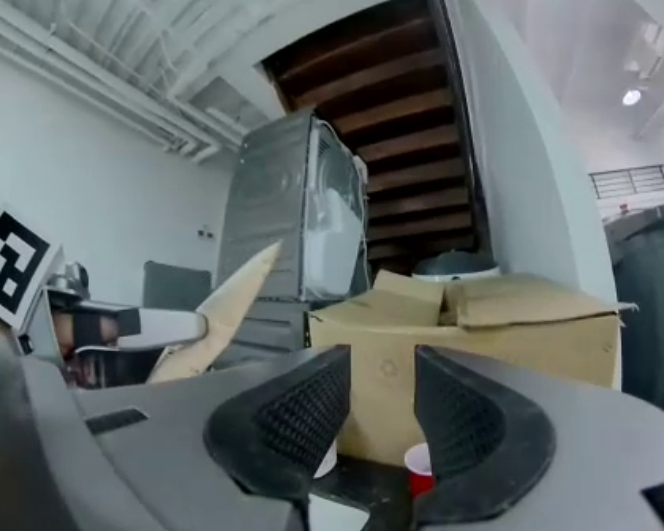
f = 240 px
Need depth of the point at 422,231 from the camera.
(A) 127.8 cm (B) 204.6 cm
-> (B) 204.6 cm
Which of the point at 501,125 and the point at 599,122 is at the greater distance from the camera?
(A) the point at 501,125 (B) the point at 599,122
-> (B) the point at 599,122
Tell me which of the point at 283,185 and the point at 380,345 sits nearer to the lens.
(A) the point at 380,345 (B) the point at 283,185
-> (A) the point at 380,345
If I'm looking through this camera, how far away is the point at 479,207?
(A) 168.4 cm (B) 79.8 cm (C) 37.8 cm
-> (A) 168.4 cm
